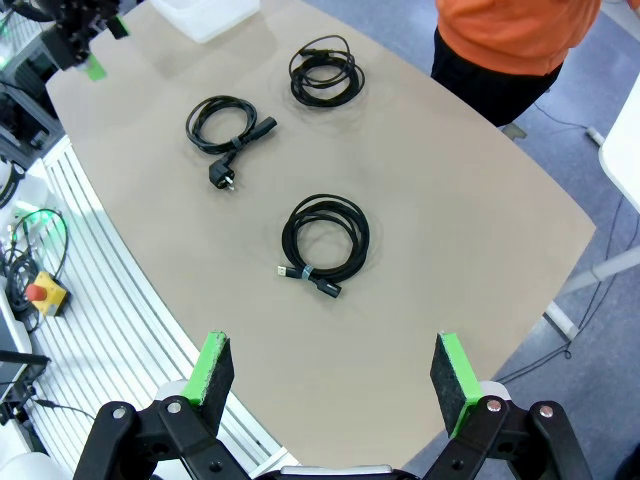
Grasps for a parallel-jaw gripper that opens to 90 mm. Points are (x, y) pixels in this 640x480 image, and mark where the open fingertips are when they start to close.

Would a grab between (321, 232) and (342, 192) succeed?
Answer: Yes

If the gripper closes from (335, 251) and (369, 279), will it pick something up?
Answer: Yes

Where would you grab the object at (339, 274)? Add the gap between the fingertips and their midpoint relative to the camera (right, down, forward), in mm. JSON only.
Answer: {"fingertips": [[342, 239], [374, 231]], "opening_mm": 49, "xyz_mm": [53, -18, 523]}

